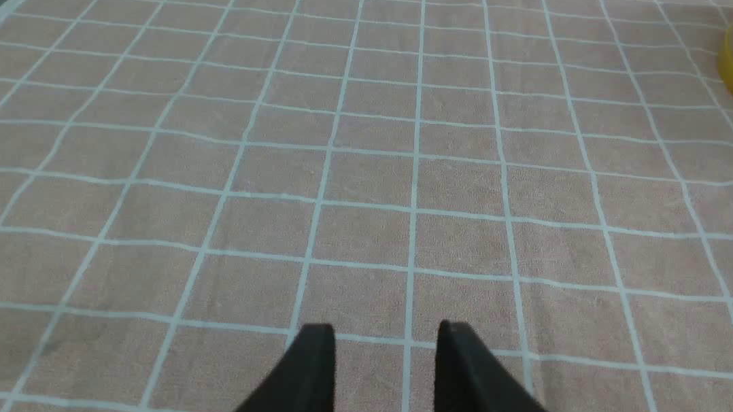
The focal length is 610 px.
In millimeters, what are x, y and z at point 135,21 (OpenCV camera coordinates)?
(-163, -131, 435)

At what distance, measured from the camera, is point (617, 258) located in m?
0.300

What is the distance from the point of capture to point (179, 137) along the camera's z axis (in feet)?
1.125

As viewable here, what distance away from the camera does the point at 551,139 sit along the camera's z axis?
368 millimetres

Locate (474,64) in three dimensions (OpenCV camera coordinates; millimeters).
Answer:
(75, -98, 426)

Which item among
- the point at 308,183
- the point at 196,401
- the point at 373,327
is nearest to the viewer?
the point at 196,401

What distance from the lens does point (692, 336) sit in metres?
0.269

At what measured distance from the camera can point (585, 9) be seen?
0.502 meters

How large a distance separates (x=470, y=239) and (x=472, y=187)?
0.039 meters

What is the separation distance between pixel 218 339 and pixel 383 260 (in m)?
0.083

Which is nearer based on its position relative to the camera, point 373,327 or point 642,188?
point 373,327

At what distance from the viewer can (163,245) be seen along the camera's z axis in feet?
0.931

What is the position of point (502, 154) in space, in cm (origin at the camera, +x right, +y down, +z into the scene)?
(7.8, -3.0, 35.3)

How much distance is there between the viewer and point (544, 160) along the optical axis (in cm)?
35.3

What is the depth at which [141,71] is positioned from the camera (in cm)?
38.9

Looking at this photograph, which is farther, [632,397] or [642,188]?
[642,188]

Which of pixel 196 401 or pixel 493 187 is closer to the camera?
pixel 196 401

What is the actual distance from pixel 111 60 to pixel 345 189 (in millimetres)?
189

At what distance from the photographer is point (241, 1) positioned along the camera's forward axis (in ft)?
1.537

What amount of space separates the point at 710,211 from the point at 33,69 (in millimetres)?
403

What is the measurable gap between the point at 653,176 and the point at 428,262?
0.152 meters

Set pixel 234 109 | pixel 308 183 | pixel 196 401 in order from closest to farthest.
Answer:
pixel 196 401 → pixel 308 183 → pixel 234 109

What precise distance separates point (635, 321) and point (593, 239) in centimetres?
4.9
